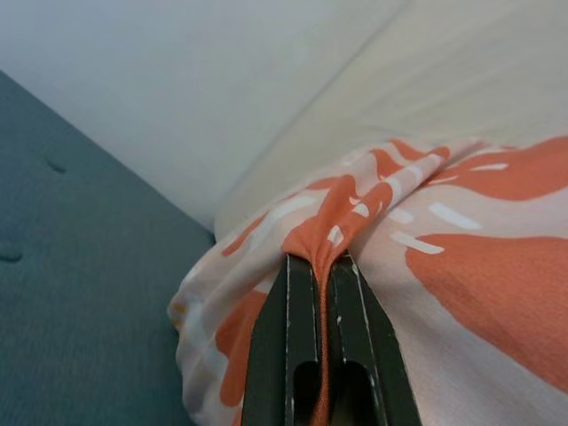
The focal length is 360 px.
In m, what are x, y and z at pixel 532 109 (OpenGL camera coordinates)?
(0.287, 0.120, -0.417)

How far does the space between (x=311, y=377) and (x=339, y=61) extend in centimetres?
84.0

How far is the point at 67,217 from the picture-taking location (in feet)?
1.38

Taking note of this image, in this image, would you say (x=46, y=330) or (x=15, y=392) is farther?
(x=46, y=330)

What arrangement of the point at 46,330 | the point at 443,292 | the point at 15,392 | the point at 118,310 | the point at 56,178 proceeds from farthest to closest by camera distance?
1. the point at 56,178
2. the point at 118,310
3. the point at 46,330
4. the point at 15,392
5. the point at 443,292

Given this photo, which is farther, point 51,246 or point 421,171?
point 51,246

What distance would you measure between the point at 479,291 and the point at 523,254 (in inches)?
0.75

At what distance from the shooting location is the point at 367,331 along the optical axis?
73 mm

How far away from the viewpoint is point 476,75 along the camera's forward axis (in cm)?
52.5

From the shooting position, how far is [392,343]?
2.84 inches

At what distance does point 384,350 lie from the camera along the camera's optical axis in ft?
0.23

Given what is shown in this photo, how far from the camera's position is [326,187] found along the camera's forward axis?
124 mm

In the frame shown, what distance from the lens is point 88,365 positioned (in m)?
0.29

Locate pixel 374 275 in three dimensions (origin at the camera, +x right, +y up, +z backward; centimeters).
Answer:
(2.7, -1.8, -10.7)

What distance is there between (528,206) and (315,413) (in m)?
0.10

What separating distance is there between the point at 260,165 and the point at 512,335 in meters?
0.78

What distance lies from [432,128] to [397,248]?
0.46 metres

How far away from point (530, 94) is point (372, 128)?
0.24 meters

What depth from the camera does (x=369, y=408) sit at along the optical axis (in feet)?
0.21

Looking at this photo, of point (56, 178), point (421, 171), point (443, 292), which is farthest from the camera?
point (56, 178)

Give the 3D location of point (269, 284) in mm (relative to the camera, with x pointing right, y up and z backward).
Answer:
(-5, -23, -118)

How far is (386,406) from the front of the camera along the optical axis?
62 millimetres

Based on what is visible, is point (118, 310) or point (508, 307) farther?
point (118, 310)
